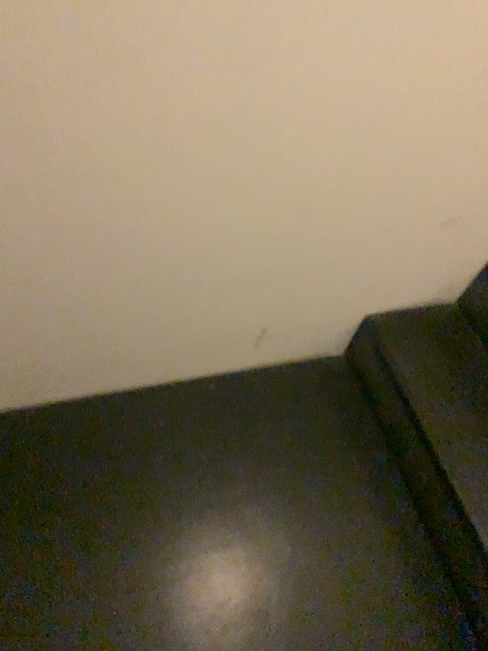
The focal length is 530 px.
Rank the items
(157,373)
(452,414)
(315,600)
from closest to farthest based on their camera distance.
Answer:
(315,600), (452,414), (157,373)

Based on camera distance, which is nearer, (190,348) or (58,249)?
(58,249)

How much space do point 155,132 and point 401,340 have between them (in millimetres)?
832

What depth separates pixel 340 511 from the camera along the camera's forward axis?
122 cm

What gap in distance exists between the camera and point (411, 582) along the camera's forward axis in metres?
1.14

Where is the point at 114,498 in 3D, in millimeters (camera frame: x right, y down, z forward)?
(-277, 386, 1148)

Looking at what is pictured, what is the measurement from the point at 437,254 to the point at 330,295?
0.25 m

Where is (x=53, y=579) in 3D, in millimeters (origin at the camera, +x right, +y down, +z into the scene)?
(-368, 506, 1036)

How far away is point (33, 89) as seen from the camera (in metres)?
0.64

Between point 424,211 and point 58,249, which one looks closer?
point 58,249

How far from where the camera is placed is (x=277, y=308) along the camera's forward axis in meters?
1.19

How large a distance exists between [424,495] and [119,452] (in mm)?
686

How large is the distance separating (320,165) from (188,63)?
30 cm

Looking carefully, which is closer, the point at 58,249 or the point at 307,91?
the point at 307,91

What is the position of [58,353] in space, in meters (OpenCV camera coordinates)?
(-0.38, 0.07, 1.10)

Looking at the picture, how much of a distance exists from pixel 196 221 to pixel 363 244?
38cm

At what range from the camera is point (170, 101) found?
2.32ft

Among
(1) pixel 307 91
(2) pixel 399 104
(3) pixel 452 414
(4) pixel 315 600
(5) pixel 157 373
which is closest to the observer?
(1) pixel 307 91

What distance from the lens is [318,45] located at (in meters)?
0.70

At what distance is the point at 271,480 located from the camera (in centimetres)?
123

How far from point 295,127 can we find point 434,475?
79cm

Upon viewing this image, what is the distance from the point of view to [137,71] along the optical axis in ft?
2.17

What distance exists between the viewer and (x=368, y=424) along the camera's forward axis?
4.46 ft
